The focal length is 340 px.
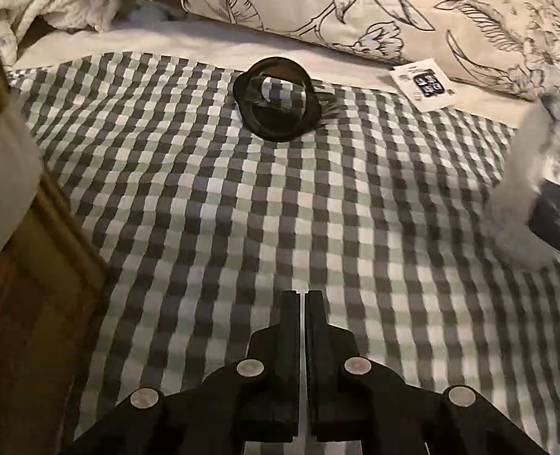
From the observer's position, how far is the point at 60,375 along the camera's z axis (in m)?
0.11

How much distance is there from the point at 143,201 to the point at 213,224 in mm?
50

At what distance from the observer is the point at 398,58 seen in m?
0.31

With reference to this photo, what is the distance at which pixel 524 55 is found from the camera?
0.29m

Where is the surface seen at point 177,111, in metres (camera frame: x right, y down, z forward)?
(-0.083, -0.092, 0.251)

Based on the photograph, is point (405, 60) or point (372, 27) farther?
point (405, 60)

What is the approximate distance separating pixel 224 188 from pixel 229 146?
41mm

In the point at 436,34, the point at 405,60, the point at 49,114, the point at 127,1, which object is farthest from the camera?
the point at 127,1

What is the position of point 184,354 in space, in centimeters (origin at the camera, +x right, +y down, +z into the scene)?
(-4.5, 5.9, 14.6)

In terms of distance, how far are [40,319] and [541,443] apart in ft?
0.82

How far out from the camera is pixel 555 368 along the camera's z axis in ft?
0.48

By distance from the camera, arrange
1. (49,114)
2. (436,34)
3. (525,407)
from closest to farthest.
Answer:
(525,407) → (49,114) → (436,34)

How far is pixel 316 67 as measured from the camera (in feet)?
1.05

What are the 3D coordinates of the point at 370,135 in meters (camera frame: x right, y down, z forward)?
(0.070, -0.072, 0.252)

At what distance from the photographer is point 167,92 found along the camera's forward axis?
10.37 inches

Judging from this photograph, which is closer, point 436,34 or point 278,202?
point 278,202

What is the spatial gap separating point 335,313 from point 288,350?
0.08 m

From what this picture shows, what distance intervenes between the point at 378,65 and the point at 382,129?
0.13 m

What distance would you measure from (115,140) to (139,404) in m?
0.21

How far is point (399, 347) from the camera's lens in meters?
0.16

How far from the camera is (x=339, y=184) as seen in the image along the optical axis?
21.7cm

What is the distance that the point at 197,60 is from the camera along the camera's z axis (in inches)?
12.46

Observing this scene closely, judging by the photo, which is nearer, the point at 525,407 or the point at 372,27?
the point at 525,407
